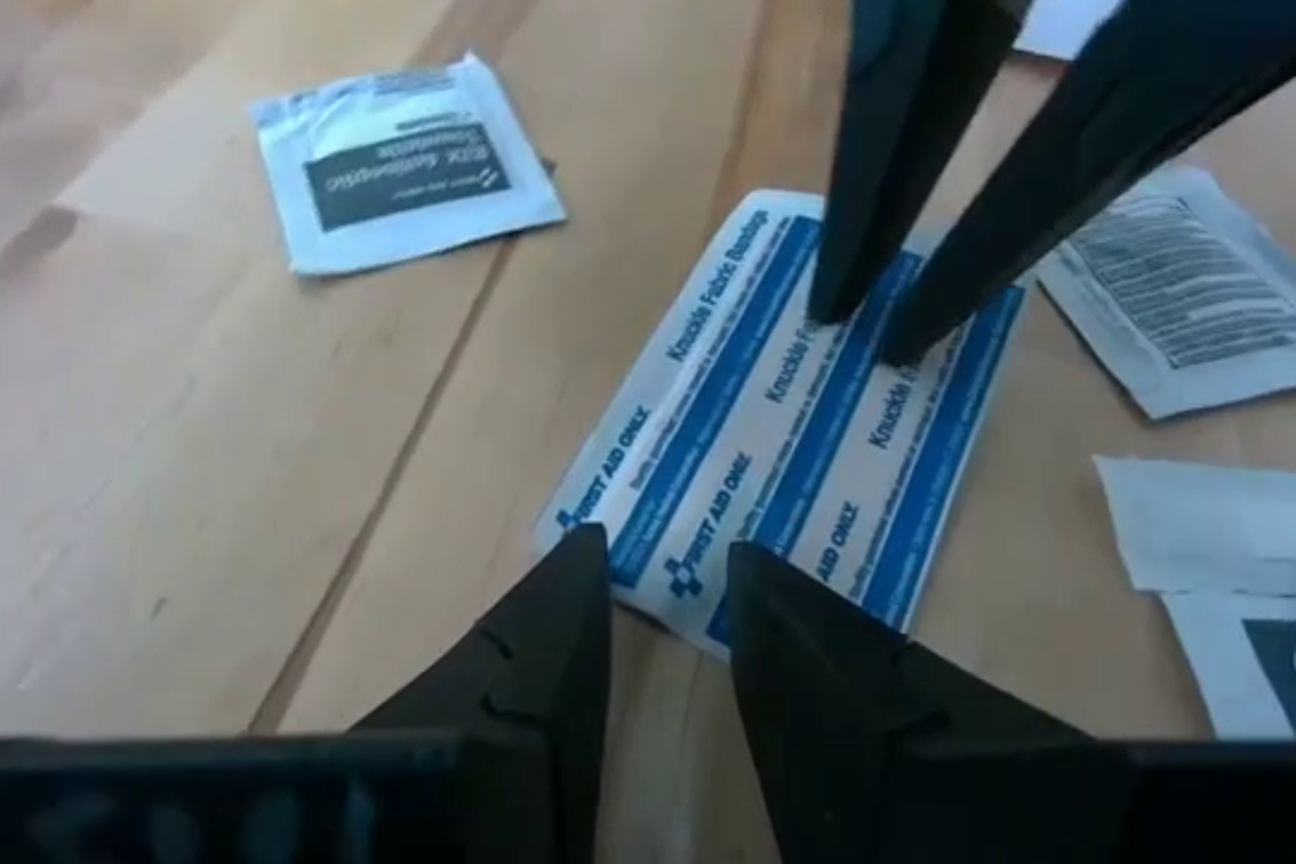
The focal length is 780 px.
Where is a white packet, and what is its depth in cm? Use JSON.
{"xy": [409, 176], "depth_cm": 15.1}
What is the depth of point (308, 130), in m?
0.157
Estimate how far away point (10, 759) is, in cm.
3.5
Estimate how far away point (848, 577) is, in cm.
11.2
